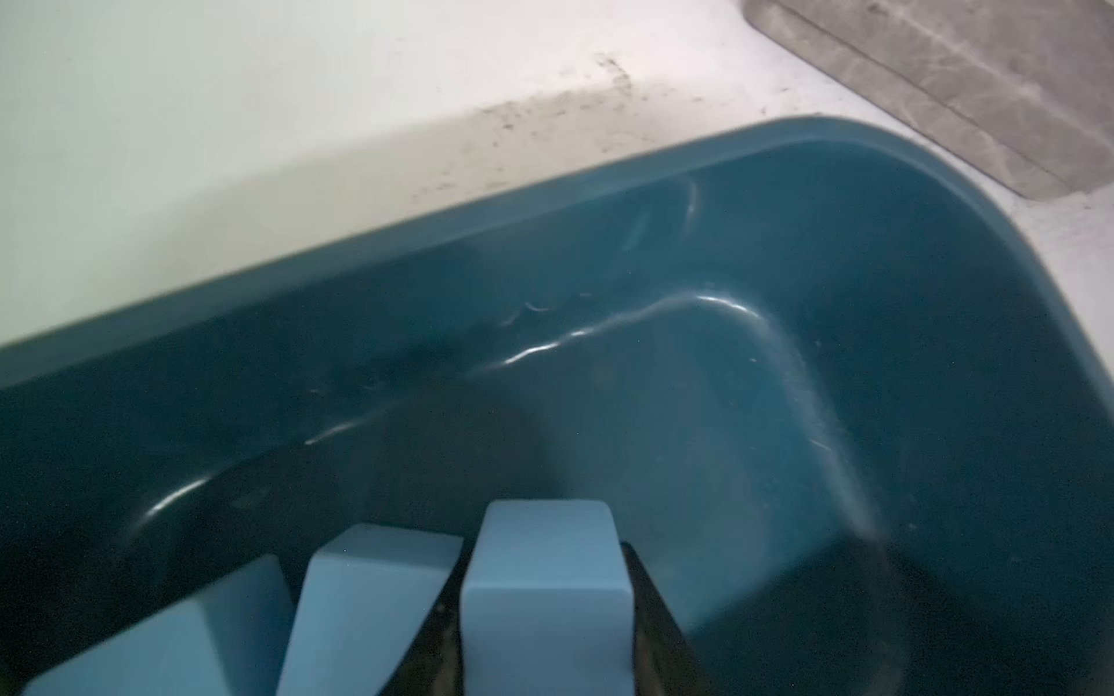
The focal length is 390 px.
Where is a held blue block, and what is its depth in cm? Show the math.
Location: (546, 594)
Edges: (460, 597), (634, 597)
Size in pixels = 634 - 460 = 174 px
True size ≈ 3.1 cm
Distance = focal length · true size / size in pixels = 390 · 3.1 / 174 = 6.9 cm
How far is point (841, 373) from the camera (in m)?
0.125
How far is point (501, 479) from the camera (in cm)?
11.7
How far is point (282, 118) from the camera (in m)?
0.132
